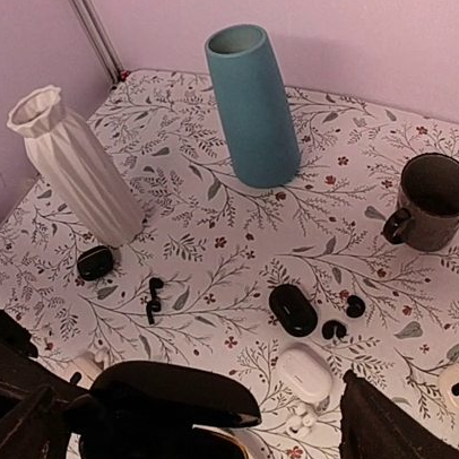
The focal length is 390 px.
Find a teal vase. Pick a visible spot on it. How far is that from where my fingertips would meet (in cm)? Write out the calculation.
Where the fingertips would meet: at (200, 405), depth ≈ 9.3 cm
Teal vase: at (251, 96), depth ≈ 41.3 cm
Ahead = object depth - fingertip depth = 41.3 - 9.3 = 32.0 cm
Right of the fingertips ≈ 6.1 cm
Down from the fingertips ≈ -17.6 cm
Total distance = sqrt(ahead^2 + right^2 + down^2) = sqrt(32.0^2 + 6.1^2 + (-17.6)^2) = 37.0 cm
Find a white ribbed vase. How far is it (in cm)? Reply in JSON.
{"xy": [65, 150], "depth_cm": 40.0}
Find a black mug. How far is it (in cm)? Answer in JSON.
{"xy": [436, 193], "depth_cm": 41.2}
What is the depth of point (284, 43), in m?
0.58
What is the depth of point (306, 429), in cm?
33.8
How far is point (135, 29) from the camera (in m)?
0.73
